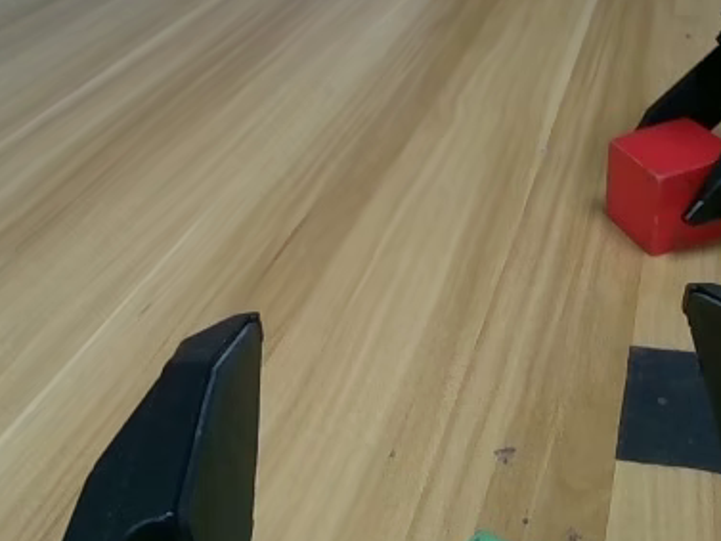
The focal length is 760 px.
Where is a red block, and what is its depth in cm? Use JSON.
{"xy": [660, 165], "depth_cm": 30.5}
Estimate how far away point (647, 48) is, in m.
0.485
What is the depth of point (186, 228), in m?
0.388
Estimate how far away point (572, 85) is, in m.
0.460
